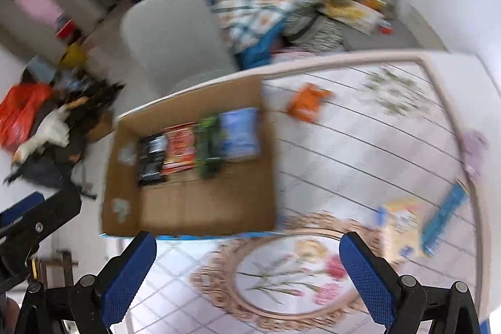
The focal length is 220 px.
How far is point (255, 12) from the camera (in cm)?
77.0
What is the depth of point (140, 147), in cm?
48.6
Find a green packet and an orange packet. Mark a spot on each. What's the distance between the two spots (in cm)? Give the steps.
Green packet: at (210, 145), depth ≈ 40.1 cm
Orange packet: at (307, 101), depth ≈ 38.4 cm
Gap in the image plane ≈ 19.7 cm
Depth gap = 40.1 − 38.4 = 1.7 cm
Straight-line distance = √(gap in the image plane² + depth gap²) = √(19.7² + 1.7²) = 19.8 cm
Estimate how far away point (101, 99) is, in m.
1.593
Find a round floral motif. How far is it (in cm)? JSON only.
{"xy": [285, 278], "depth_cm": 34.6}
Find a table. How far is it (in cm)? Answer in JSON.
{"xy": [374, 149], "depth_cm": 36.4}
